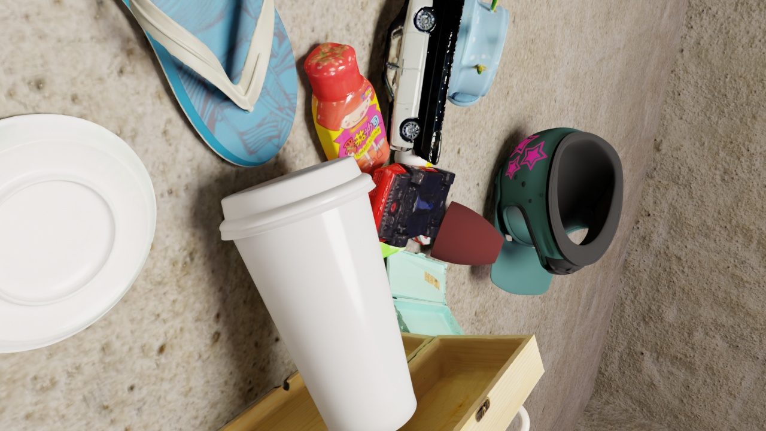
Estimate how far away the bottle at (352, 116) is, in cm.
52.8
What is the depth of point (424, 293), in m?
0.745
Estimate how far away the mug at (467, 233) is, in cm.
80.1
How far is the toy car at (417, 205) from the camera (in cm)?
60.5
